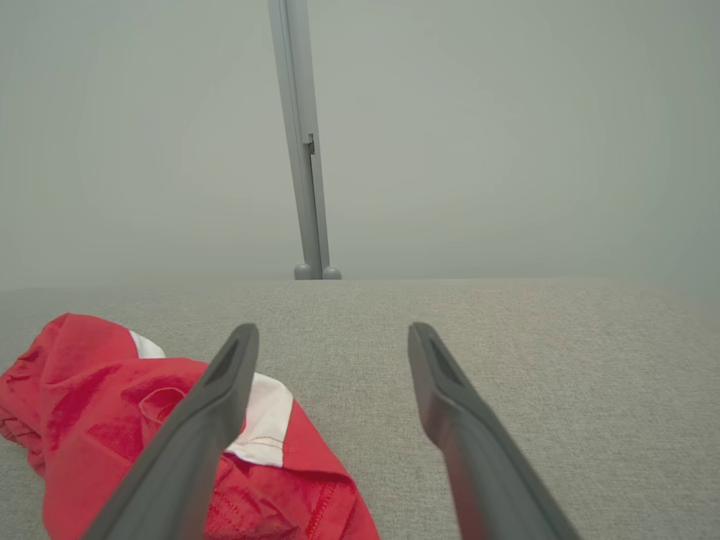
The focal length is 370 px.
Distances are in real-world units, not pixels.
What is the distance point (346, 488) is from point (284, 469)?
36 mm

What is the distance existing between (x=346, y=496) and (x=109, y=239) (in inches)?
33.96

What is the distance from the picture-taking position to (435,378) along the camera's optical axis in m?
0.084

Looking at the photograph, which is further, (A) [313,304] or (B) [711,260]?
(B) [711,260]

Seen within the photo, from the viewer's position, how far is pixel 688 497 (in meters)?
0.206

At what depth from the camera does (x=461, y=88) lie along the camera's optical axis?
24.67 inches

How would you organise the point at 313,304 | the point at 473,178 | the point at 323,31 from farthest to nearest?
1. the point at 473,178
2. the point at 323,31
3. the point at 313,304

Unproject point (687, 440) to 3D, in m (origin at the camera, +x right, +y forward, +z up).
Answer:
(0.212, 0.241, -0.110)

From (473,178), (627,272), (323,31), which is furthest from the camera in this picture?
(627,272)

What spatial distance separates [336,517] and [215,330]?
0.243 metres

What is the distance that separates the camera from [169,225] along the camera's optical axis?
0.782 m

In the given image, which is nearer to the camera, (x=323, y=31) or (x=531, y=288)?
(x=531, y=288)

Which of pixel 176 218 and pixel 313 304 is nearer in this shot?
pixel 313 304

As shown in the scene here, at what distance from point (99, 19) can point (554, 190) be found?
2.762ft

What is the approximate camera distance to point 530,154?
66.4 cm

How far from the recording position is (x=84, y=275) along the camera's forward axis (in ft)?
2.804

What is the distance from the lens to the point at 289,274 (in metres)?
0.825

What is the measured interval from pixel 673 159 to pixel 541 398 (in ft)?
1.968

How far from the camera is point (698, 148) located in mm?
639

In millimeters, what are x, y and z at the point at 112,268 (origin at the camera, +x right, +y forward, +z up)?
(-596, 842, 6)

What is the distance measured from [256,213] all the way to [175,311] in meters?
0.390

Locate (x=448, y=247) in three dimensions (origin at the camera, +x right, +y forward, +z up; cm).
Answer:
(17.2, 75.2, 4.3)

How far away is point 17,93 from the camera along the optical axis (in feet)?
2.197
